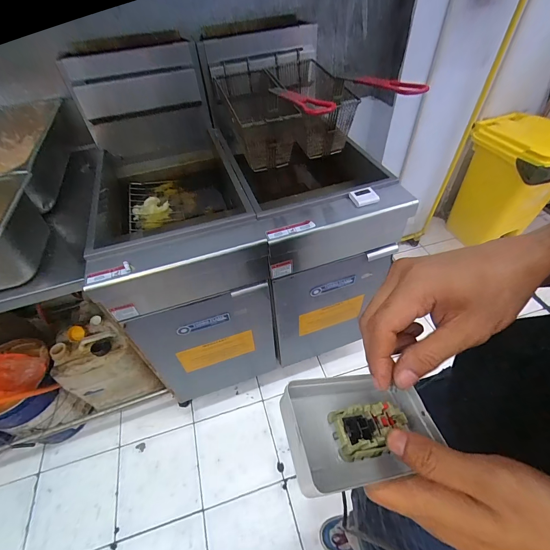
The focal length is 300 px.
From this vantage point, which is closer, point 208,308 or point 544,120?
point 208,308

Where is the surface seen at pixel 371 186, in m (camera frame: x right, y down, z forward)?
(0.251, -0.229, 0.773)

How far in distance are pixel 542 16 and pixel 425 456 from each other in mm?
1817

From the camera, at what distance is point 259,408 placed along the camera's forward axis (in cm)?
125.3

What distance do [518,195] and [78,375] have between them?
228.2 centimetres

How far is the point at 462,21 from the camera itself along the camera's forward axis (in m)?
1.075

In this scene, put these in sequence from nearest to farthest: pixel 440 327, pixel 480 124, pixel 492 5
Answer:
pixel 440 327, pixel 492 5, pixel 480 124

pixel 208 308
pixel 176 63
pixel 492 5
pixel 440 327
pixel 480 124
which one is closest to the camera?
pixel 440 327

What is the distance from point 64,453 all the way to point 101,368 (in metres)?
0.484

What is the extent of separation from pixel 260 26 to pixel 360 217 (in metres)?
0.718

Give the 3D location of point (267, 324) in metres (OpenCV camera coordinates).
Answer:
(-0.026, 0.159, 0.960)

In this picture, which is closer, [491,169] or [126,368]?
[126,368]

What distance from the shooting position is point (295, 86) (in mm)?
959

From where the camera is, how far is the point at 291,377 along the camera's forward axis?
4.374 feet

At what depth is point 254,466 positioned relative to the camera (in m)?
1.121

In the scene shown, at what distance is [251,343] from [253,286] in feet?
0.942

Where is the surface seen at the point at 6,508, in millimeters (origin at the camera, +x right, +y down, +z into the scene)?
(-975, 848, 1083)

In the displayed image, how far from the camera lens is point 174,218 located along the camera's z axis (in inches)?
38.53

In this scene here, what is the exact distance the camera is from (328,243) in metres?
0.764

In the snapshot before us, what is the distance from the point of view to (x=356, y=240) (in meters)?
0.796

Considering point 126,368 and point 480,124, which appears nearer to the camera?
point 126,368

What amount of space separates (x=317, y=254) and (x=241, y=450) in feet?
2.825

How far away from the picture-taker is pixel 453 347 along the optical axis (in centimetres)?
18.8
